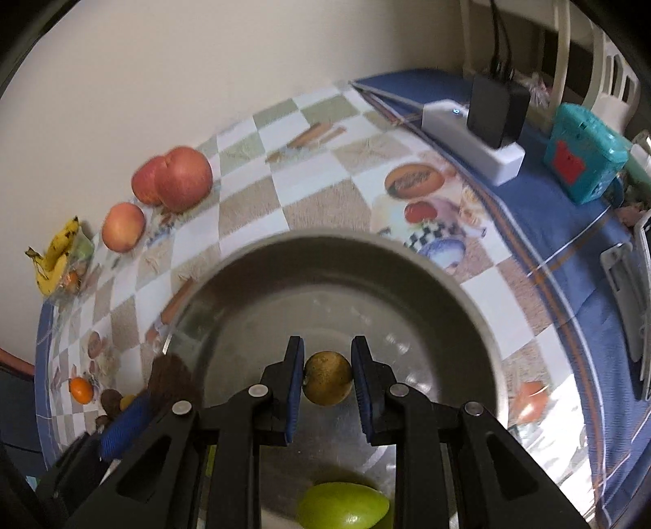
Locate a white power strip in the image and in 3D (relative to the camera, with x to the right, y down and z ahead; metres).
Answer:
(472, 138), at (0.137, -0.130, 0.173)

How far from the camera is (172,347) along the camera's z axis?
16.2 centimetres

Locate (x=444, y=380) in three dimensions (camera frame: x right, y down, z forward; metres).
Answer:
(0.073, 0.061, 0.131)

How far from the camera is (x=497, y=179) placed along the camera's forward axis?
175 millimetres

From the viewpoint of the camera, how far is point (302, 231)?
0.17 metres

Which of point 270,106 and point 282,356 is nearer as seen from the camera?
point 282,356

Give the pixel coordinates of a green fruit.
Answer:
(342, 507)

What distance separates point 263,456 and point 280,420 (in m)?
0.11

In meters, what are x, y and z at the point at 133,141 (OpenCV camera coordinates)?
(-0.322, -0.232, 0.279)

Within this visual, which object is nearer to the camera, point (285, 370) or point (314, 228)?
point (285, 370)

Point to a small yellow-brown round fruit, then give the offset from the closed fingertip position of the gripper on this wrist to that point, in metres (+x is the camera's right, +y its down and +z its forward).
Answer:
(328, 379), offset (0.001, 0.008, -0.022)

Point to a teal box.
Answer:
(582, 159)

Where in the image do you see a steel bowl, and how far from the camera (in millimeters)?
(252, 261), 173 millimeters

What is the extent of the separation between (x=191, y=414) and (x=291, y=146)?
29.2cm

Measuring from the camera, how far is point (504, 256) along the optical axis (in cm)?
15.2

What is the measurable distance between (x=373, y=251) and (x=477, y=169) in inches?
5.92

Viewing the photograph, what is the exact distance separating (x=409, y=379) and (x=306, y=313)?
0.08m

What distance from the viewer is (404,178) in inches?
7.51

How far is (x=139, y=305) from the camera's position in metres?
0.22

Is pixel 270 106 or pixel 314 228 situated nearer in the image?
pixel 314 228

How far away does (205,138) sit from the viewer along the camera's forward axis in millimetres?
337

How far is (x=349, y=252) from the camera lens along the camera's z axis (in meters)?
0.16
